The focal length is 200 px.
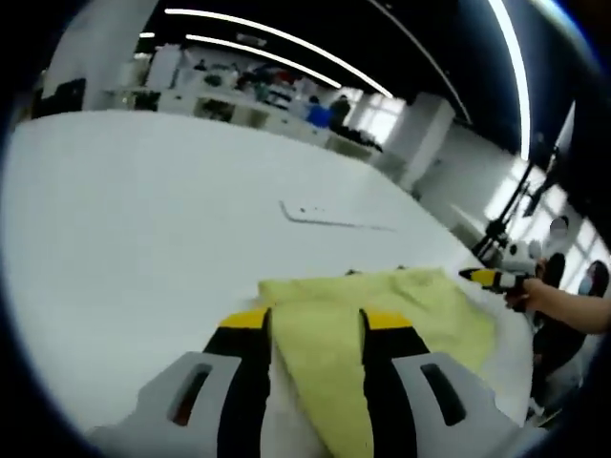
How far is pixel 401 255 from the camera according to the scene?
0.352m

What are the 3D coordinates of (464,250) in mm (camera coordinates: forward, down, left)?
(601, 99, -562)

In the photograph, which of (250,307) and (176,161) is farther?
(176,161)

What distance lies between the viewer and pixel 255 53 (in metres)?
3.973

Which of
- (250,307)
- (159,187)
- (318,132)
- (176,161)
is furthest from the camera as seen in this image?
(318,132)

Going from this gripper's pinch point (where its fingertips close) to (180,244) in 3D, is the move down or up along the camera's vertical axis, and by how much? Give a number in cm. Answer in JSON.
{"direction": "up", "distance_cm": 2.9}

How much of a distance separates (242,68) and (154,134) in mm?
5647

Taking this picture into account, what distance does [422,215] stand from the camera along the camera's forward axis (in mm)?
701

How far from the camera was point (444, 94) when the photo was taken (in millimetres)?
2977

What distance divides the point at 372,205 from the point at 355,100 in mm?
5973

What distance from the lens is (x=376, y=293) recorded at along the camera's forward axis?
0.229 meters

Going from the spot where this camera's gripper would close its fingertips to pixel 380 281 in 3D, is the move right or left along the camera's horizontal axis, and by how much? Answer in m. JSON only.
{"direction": "right", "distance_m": 0.090}

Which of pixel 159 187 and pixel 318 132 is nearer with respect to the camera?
pixel 159 187

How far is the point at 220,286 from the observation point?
0.159m

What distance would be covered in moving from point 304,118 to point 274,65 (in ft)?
12.310

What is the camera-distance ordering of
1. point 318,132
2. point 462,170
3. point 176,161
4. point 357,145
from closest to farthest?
point 176,161
point 318,132
point 357,145
point 462,170

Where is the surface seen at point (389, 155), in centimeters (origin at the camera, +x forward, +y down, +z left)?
(232.1, -86.7, -95.4)

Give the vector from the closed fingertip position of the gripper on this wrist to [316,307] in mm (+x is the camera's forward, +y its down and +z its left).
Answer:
(45, 24, -5)

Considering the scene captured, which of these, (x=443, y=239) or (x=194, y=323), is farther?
(x=443, y=239)

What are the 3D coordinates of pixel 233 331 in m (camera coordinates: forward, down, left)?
(0.080, 0.051, 0.038)

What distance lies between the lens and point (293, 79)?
4.638m

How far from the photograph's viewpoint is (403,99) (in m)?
4.017

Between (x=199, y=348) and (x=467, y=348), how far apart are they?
329mm

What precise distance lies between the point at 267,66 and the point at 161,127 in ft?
18.731

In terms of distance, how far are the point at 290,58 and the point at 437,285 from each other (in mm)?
6172

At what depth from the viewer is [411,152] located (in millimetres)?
3587

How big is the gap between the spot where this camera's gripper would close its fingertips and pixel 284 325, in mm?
39
